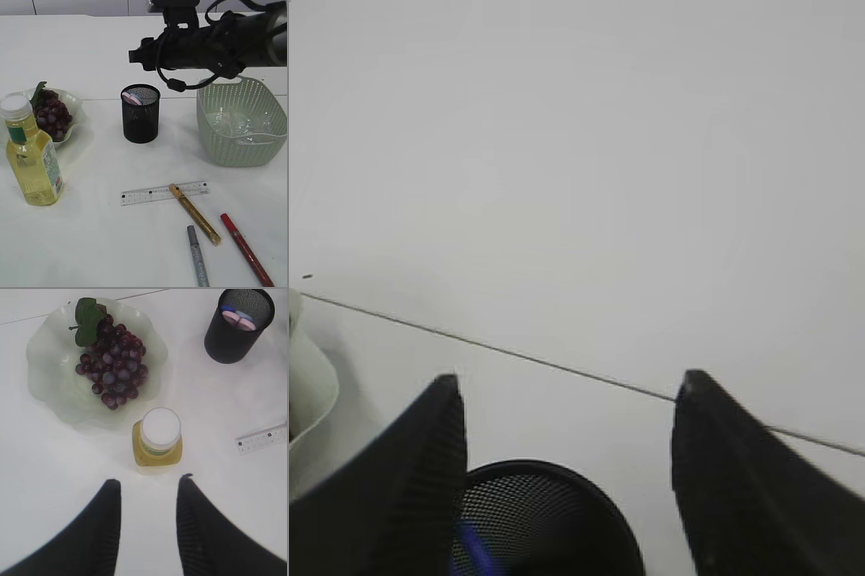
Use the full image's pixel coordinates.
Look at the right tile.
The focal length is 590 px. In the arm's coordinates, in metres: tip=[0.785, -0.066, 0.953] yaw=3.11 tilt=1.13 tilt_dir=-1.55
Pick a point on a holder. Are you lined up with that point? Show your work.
Holder: at (545, 521)
Spot straight below the gripper: (590, 526)
Offset right in the image: about -0.016 m
Offset up in the image: about 0.005 m
Image right, in the arm's axes = (cos(yaw), sin(yaw)) = (cos(3.11), sin(3.11)) = (-1.000, 0.032)
Image up, in the arm's axes = (-sin(yaw), cos(yaw)) = (-0.032, -1.000)
Move = offset right * image right + offset up * image up = -0.016 * (-1.000, 0.032) + 0.005 * (-0.032, -1.000) = (0.016, -0.006) m
New position = tip + move = (0.785, -0.066) + (0.016, -0.006) = (0.801, -0.072) m
Distance to move = sqrt(0.016^2 + (-0.006)^2) = 0.017 m
Lined up (within 0.02 m)? 0.017 < 0.02, so yes
